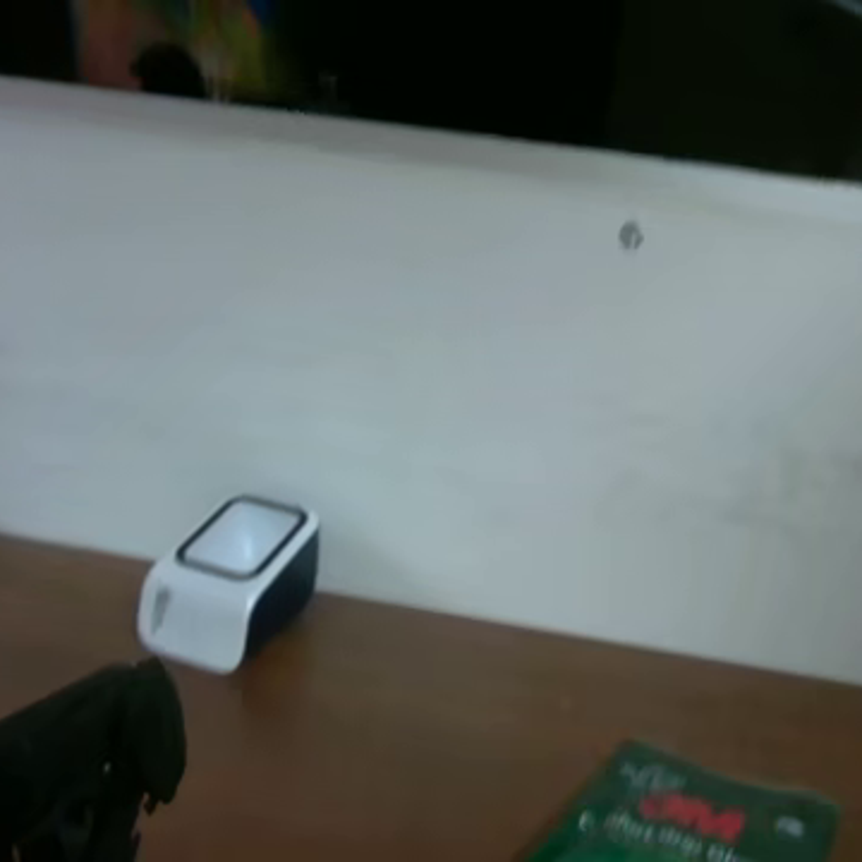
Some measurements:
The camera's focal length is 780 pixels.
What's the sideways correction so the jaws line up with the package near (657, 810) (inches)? Probably 2.6 in to the right.
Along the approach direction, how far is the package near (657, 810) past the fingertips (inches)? Around 9.6 in to go.
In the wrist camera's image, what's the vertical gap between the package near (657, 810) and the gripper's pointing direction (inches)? Move 12.4 in down.
